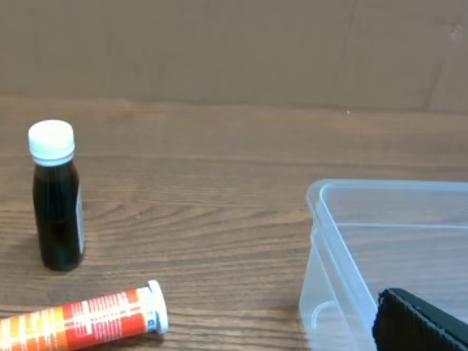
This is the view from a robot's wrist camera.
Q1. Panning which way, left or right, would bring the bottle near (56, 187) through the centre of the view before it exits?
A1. left

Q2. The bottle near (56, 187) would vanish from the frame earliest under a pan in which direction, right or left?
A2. right

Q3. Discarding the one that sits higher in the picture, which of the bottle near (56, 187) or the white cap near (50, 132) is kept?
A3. the bottle

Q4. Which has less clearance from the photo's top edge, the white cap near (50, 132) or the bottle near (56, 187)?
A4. the white cap

